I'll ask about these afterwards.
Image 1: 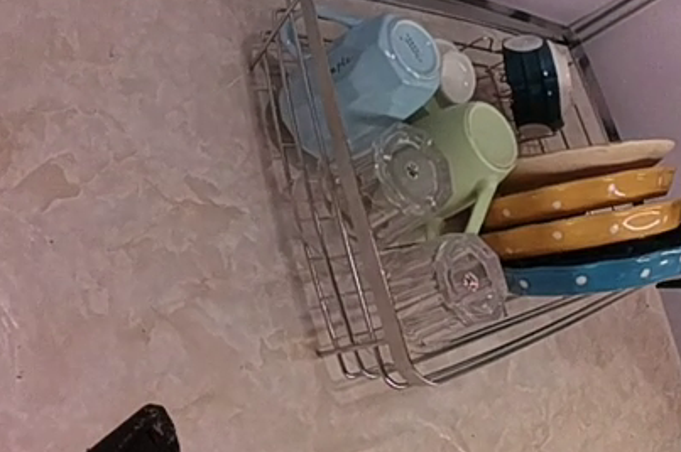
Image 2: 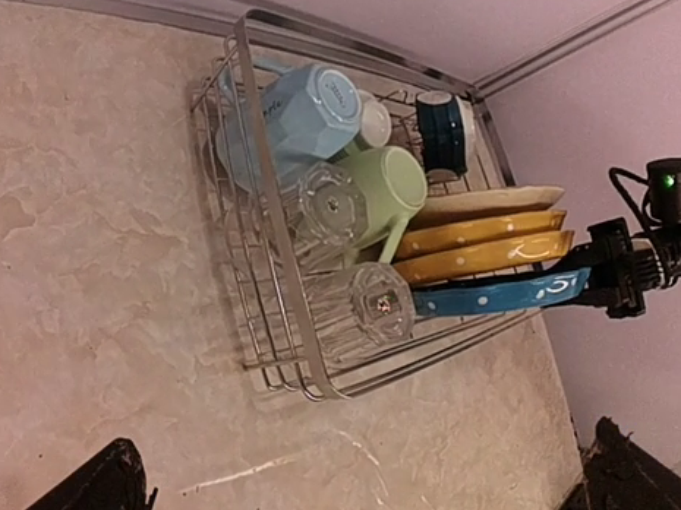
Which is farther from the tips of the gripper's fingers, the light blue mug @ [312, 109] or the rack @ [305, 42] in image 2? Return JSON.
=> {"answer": "rack"}
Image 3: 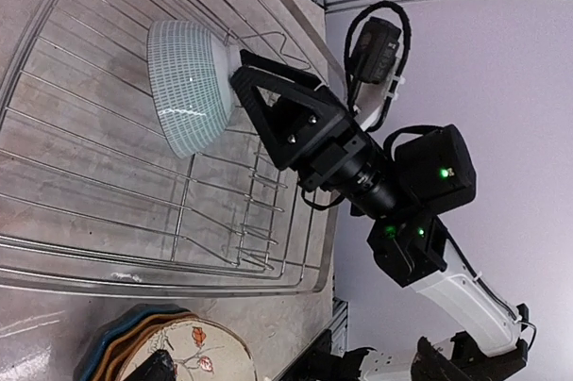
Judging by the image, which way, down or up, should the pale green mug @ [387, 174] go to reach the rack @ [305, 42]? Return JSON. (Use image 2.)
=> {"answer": "up"}
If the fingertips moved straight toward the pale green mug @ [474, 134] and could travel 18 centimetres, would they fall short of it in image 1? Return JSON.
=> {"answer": true}
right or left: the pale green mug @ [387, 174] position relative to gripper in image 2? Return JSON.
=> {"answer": "right"}
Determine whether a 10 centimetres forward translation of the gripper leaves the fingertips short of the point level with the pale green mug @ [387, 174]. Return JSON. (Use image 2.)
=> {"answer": true}
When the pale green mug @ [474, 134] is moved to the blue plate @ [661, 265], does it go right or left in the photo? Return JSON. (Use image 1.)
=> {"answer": "right"}
